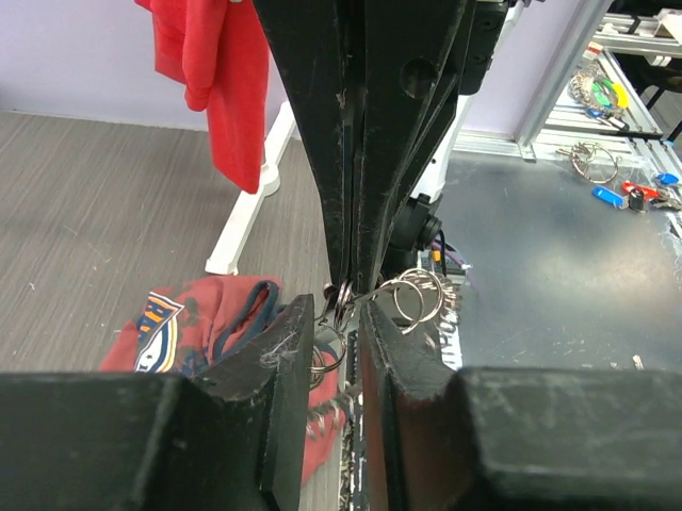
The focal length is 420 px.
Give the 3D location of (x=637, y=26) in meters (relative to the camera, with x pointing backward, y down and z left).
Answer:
(-1.045, -0.585, -0.751)

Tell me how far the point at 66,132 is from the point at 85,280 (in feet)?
1.032

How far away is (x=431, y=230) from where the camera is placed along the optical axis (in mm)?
454

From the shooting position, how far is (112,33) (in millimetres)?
637

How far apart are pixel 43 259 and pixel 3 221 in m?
0.095

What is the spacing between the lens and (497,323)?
52.7 centimetres

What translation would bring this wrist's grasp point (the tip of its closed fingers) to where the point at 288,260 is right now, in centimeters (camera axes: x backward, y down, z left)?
(-41.3, -1.3, 6.9)

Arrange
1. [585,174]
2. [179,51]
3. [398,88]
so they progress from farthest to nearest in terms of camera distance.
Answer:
[585,174], [179,51], [398,88]

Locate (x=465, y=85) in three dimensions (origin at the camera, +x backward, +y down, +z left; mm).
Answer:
(-145, -60, -43)

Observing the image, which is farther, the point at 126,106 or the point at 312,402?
the point at 126,106

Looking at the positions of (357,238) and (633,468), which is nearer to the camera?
(633,468)

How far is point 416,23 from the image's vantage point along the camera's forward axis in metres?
0.086

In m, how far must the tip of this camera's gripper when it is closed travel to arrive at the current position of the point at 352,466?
0.332

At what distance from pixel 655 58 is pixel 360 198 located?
1281 mm

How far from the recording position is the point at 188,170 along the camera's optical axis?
0.649 meters

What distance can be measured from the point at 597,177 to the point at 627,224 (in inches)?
4.09

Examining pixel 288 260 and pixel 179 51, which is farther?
pixel 288 260

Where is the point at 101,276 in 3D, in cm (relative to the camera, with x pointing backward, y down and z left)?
(-52.5, 2.4, 30.3)

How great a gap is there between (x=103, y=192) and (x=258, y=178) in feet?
0.957

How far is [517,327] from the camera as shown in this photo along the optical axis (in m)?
0.525

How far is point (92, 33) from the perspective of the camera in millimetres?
640

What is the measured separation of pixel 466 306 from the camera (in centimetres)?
54.0

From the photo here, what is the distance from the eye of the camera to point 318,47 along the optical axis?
0.095 metres

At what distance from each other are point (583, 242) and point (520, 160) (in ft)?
0.614

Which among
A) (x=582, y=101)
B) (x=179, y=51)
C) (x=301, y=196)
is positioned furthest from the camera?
(x=582, y=101)

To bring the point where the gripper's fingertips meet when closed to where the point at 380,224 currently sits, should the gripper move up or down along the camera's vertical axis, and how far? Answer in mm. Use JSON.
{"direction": "up", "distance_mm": 27}

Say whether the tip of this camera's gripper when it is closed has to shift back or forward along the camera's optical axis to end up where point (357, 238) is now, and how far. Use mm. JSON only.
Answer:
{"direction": "back", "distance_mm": 18}
